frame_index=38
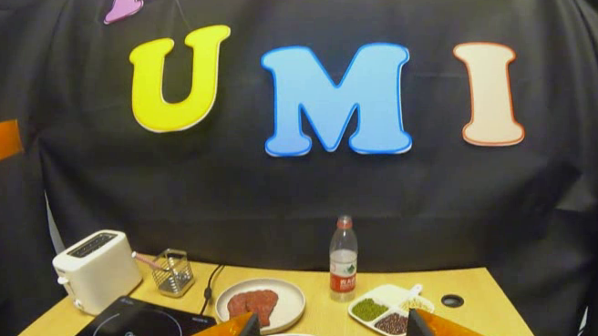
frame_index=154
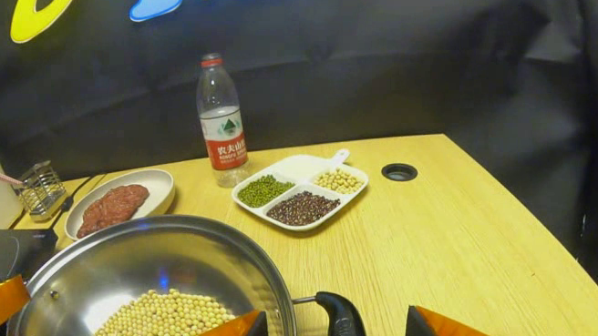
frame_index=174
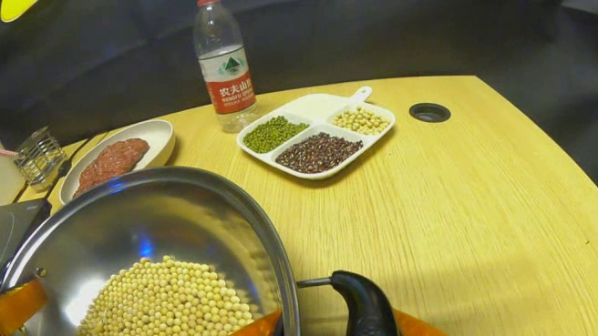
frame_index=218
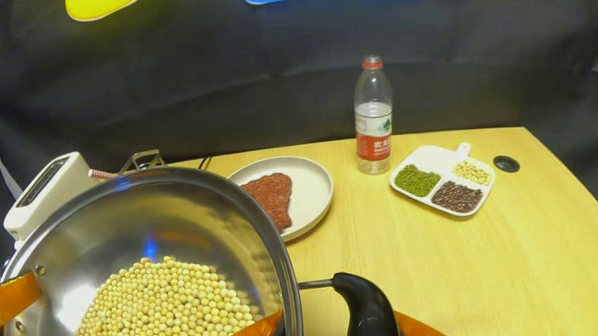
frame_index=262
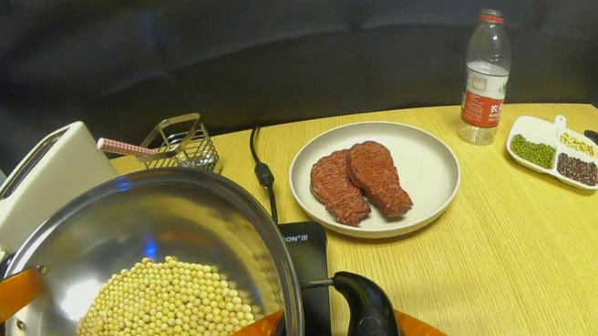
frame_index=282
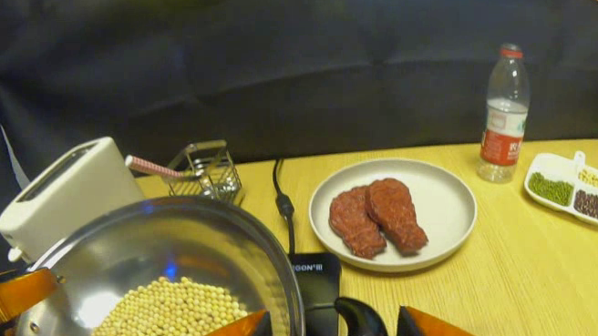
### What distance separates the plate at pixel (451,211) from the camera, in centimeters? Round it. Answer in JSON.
{"estimate_cm": 33}

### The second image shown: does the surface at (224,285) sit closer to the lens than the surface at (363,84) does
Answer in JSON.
{"estimate": true}

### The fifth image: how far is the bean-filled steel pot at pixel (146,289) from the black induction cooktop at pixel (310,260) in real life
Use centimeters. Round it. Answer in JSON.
{"estimate_cm": 14}

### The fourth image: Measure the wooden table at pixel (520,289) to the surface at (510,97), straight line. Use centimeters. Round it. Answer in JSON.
{"estimate_cm": 49}

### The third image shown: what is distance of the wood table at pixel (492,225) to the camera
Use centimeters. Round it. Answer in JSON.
{"estimate_cm": 19}

